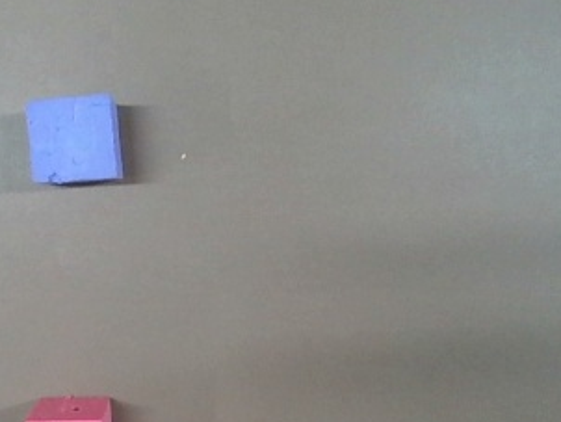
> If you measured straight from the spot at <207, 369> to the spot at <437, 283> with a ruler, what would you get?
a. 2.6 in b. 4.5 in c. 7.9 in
c. 7.9 in
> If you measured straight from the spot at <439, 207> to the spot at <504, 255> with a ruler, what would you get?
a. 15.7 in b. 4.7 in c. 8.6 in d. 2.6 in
d. 2.6 in
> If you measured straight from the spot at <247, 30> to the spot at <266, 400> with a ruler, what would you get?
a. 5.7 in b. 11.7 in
b. 11.7 in
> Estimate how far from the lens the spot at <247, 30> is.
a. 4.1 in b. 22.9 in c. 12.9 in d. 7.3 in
b. 22.9 in
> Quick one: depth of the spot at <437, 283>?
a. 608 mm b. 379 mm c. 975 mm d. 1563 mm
a. 608 mm
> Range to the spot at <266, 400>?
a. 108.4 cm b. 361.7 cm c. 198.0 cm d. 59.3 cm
d. 59.3 cm
